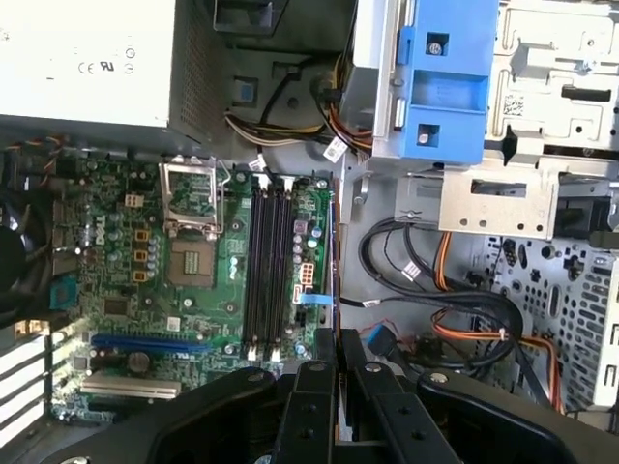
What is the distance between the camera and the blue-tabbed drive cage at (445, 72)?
Looks like 7.2 inches.

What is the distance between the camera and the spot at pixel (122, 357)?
Looks like 13.7 inches.

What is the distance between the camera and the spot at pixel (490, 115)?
Looks like 7.6 inches.

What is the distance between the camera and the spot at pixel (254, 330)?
Looks like 13.5 inches.

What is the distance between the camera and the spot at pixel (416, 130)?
Looks like 7.2 inches.

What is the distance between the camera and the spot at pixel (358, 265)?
Looks like 14.1 inches.

